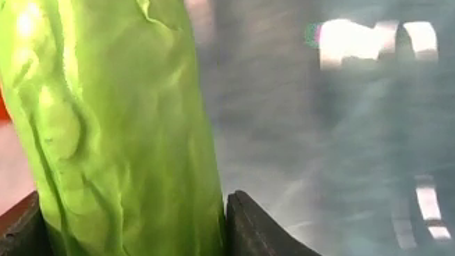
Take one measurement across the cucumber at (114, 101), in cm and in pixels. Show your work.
Physical size: about 3.8 cm
Edge pixels: (15, 126), (197, 82)
Apparent size = sqrt((197 - 15)^2 + (126 - 82)^2) = 187 px
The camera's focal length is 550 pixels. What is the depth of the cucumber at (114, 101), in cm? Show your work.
Distance from the camera = focal length * physical size / apparent size = 550 * 3.8 / 187 = 11.2 cm
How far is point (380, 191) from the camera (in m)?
0.282
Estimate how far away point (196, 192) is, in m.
0.116
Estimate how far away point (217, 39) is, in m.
0.334
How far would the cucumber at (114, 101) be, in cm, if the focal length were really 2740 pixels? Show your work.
Distance from the camera = focal length * physical size / apparent size = 2740 * 3.8 / 187 = 55.7 cm
